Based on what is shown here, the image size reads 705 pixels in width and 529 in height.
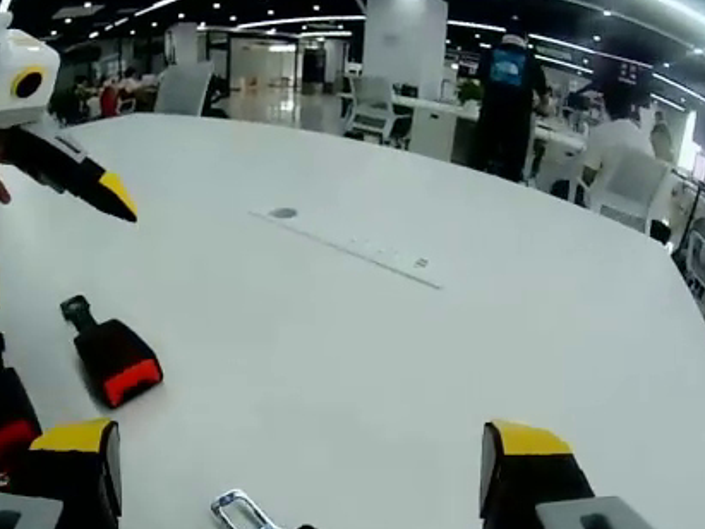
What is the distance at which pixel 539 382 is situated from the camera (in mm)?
302

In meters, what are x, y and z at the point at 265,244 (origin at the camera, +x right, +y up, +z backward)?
(-0.115, 0.027, -0.470)

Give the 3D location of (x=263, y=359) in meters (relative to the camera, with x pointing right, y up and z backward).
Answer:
(-0.073, -0.079, -0.288)

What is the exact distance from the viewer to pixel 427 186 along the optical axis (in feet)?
2.668

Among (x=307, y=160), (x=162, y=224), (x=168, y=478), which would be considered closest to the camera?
(x=168, y=478)

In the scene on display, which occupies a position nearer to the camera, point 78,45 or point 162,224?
point 162,224

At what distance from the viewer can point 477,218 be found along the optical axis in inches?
25.87

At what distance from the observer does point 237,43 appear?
553.7 centimetres

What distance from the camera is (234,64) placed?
5527 millimetres

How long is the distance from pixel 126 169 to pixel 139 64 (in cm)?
690.9

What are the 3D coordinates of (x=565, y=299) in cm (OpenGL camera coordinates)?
(29.8, -4.6, -44.0)

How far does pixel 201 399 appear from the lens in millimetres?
241

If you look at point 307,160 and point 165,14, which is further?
point 165,14

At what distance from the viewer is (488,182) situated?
93.1cm

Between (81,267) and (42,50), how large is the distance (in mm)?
299

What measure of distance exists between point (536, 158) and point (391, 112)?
1.323 meters

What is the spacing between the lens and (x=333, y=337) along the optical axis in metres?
0.326

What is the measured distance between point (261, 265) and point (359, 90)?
3.174 metres

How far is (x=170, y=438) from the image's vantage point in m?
0.204

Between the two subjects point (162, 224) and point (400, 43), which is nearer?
point (162, 224)

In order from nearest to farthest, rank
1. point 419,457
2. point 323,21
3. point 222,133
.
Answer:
point 419,457
point 222,133
point 323,21

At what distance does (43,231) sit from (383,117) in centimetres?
302.9

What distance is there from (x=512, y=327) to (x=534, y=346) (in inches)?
1.38
